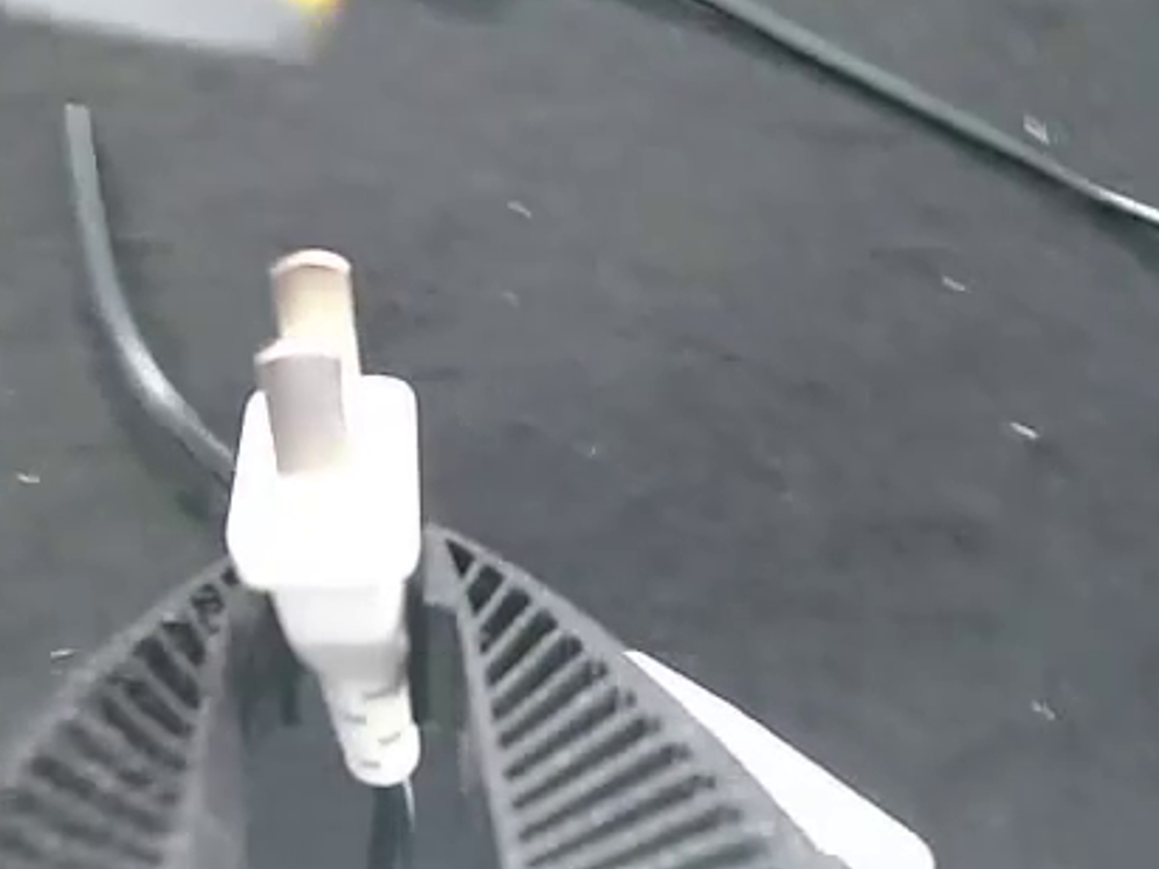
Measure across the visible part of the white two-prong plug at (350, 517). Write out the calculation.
True size ≈ 1.7 cm
Edges: (229, 516), (421, 518)
Size in the image = √((421 − 229)² + (518 − 516)²) = 192 px
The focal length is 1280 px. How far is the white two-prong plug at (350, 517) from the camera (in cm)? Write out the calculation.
Depth = focal length × true size ÷ size in the image = 1280 × 1.7 ÷ 192 = 11.3 cm
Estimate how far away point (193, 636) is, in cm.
11.1
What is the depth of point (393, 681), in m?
0.129
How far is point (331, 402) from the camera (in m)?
0.108
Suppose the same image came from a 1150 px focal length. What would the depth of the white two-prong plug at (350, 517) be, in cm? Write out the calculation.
Depth = focal length × true size ÷ size in the image = 1150 × 1.7 ÷ 192 = 10.2 cm
